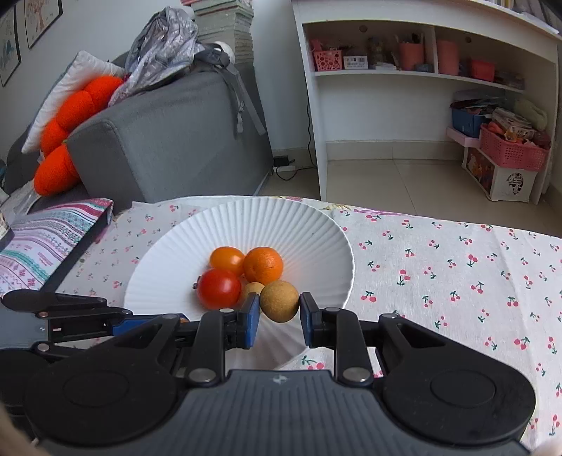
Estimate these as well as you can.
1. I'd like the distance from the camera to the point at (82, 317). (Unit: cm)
12.5 cm
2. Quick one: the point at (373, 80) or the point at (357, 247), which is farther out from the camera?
the point at (373, 80)
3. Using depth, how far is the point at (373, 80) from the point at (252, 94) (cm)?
53.2 cm
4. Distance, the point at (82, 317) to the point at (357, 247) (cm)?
25.2 cm
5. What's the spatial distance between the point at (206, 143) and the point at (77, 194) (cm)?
35.1 cm
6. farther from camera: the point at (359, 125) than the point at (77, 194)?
yes
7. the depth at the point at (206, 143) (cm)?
60.8 cm
